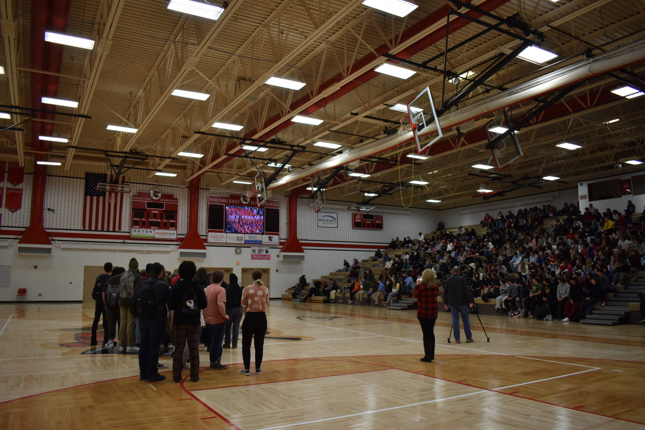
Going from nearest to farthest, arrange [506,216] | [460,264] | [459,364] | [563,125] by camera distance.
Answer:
[459,364] → [563,125] → [460,264] → [506,216]

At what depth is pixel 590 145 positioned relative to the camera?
18.9m

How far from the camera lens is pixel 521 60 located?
42.9ft

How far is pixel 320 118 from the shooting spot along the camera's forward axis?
1523 cm

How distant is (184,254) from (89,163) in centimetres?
682

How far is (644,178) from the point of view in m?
21.9

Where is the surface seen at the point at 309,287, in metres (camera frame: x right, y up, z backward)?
(-0.81, -4.54, -27.69)

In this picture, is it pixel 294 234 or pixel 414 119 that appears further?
pixel 294 234

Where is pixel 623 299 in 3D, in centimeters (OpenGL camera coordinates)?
(939, -263, -1379)

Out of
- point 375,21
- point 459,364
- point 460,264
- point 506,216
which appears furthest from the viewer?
point 506,216

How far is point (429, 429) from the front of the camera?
4043 mm

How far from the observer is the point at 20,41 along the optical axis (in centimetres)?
1094

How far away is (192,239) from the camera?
25.2 m

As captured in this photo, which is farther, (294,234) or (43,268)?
(294,234)

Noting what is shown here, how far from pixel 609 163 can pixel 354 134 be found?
45.1ft

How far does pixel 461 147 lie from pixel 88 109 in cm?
1485

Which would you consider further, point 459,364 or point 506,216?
point 506,216

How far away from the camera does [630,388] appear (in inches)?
215

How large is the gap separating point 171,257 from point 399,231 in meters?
16.4

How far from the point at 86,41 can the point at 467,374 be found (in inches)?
387

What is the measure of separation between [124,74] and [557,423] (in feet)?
47.0

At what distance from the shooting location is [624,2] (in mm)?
10273

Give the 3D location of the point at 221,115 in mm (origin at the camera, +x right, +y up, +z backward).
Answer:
(-3271, 3226, -14391)
